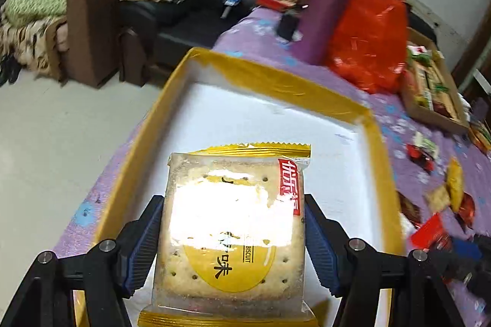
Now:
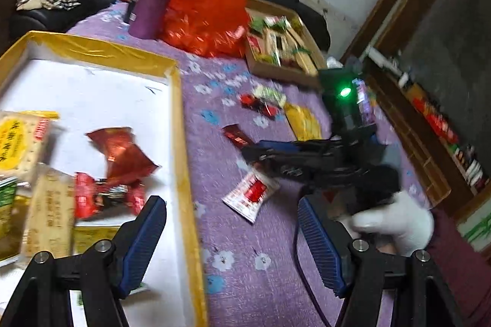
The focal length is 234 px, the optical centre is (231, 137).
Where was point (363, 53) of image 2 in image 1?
[469, 73]
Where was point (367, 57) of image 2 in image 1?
[474, 80]
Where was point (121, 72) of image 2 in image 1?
[308, 113]
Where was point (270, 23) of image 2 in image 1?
[415, 53]
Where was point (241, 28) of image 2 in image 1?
[402, 63]
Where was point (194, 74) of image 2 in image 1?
hidden
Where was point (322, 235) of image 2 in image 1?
on the gripper
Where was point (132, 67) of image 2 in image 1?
[321, 110]
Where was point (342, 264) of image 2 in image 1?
on the gripper
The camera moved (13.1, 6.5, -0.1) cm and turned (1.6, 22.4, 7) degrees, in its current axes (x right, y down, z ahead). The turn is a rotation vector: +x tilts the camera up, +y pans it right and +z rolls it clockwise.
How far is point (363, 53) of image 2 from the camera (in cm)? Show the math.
In image 1: (469, 73)
Lens distortion: too large to triangulate
Depth: about 153.9 cm
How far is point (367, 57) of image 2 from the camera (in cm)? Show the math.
In image 1: (474, 80)
Lens distortion: too large to triangulate
Depth: about 139.8 cm
